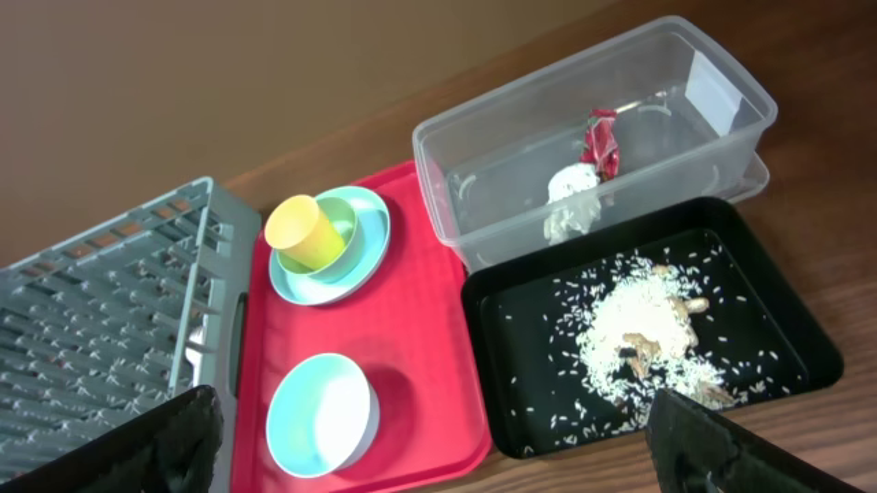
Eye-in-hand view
<question>Where does the light blue bowl at (324, 411) lie vertically with respect to the gripper's line of approach, according to the wrist camera?</question>
<answer>down: 296 millimeters</answer>
<question>How much reach is still needed along the approach axis to get level with the red serving tray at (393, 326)?</question>
<answer>356 millimeters</answer>
<question>What's the lateral misalignment of the red serving tray relative to the jaws?</question>
<answer>left: 49 millimeters</answer>
<question>How far from the tips of my gripper is the cup at (303, 237)?</question>
<answer>447 millimeters</answer>
<question>How far should the end effector advance along its axis to be level with the light blue bowl at (324, 411)?</question>
<answer>293 millimeters</answer>
